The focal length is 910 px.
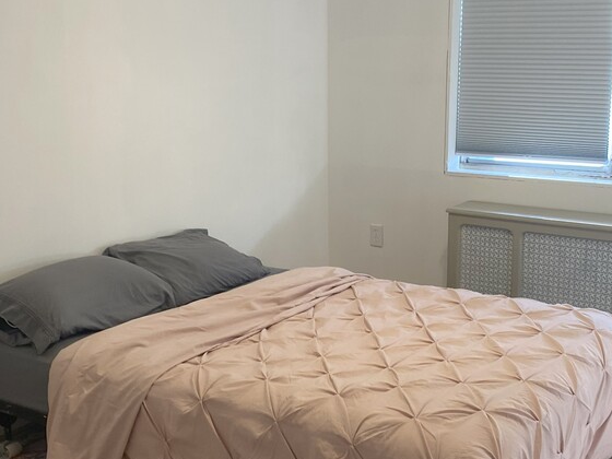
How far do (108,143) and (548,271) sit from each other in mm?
2162

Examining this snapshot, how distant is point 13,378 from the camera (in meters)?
3.32

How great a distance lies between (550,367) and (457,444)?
0.65m

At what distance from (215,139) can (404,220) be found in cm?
123

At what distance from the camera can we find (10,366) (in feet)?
10.9

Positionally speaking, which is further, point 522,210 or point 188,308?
point 522,210

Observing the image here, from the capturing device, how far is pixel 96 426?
9.89 feet

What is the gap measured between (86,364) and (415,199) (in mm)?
2493

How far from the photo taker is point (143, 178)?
13.7 ft

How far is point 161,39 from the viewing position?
4207mm

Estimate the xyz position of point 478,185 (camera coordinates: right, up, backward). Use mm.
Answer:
(933, 239, -4849)

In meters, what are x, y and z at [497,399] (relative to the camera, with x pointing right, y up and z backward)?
(0.57, -0.51, -2.66)

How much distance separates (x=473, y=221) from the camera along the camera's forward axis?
15.0 ft

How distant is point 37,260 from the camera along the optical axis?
372cm

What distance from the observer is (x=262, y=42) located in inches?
188

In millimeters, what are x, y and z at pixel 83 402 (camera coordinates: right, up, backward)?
(-732, -574, -3044)

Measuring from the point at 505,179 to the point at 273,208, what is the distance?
4.16ft

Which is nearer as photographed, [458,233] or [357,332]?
[357,332]

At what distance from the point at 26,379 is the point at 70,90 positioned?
122 cm

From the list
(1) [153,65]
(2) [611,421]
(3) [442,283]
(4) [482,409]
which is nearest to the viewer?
(4) [482,409]

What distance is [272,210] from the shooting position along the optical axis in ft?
16.4

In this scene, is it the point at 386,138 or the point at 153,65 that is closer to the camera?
the point at 153,65

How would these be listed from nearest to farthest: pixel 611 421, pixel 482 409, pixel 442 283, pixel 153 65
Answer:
pixel 482 409 < pixel 611 421 < pixel 153 65 < pixel 442 283
